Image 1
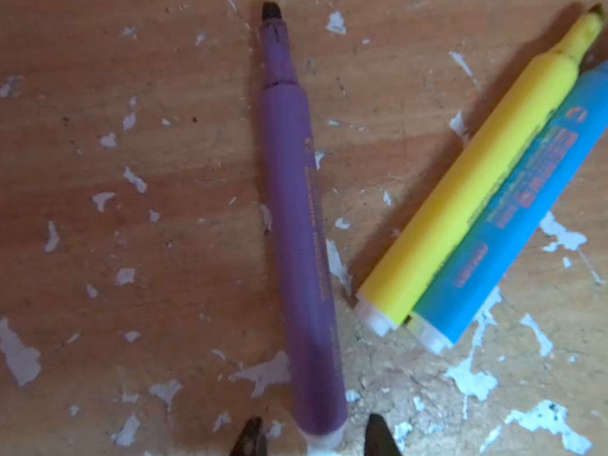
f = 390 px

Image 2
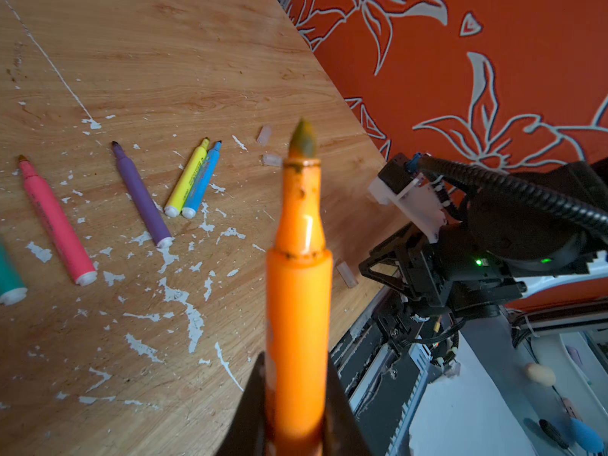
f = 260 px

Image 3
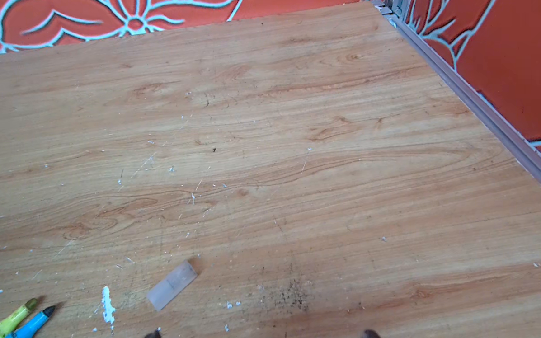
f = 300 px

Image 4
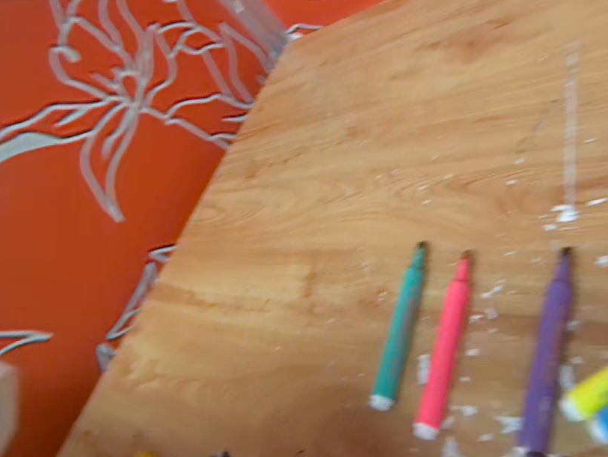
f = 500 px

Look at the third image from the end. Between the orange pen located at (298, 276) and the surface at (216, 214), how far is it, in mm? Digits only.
277

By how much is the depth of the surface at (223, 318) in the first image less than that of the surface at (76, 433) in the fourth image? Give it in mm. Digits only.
533

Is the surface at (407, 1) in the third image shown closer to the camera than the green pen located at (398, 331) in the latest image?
Nope.

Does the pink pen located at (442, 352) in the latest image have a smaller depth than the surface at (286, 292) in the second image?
Nope.

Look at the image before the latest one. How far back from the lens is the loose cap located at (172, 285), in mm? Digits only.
221

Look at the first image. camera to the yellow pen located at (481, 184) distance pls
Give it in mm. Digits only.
116

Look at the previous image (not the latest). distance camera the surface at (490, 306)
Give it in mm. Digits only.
215

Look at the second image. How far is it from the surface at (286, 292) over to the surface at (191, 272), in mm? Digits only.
241

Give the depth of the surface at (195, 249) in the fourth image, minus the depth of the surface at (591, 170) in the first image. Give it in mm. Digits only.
567

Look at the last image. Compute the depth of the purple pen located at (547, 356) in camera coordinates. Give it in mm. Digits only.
275

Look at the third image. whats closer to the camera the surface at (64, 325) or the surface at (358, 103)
surface at (64, 325)

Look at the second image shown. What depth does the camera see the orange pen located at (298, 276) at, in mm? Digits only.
52

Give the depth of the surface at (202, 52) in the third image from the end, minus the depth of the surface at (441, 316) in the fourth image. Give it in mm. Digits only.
68

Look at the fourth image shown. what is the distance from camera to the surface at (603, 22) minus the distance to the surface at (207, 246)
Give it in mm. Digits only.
-296

